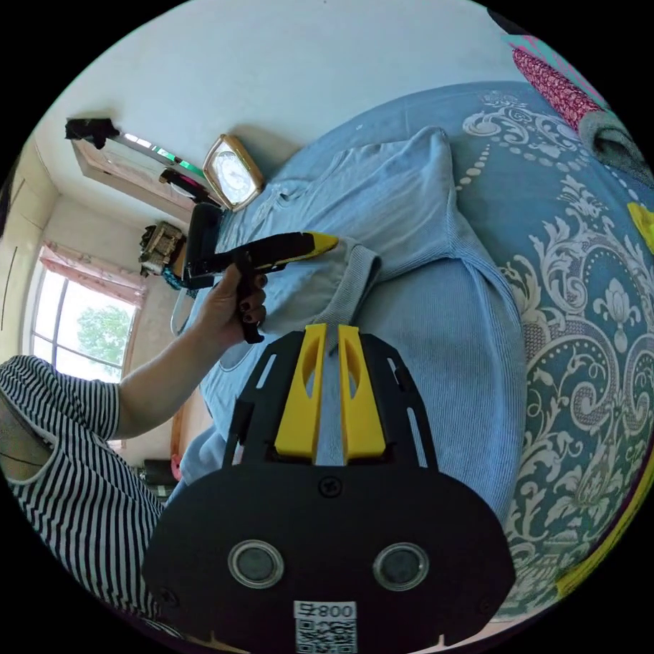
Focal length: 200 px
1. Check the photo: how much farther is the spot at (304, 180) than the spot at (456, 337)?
It's 16.7 inches deeper.
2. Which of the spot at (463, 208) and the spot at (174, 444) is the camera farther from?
Probably the spot at (174, 444).
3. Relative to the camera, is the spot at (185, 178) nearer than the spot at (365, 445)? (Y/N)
N.
